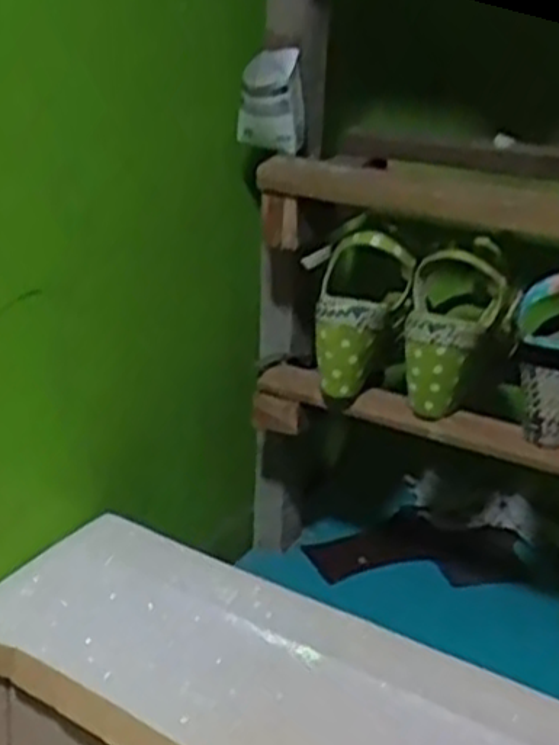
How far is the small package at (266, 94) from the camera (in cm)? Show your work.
Edges: (275, 49), (275, 152)
Actual size ~ 9.3 cm
Size in the image = 152 - 49 = 103 px
Focal length ~ 990 px
Depth = focal length * actual size / size in the image = 990 * 9.3 / 103 = 89.4 cm
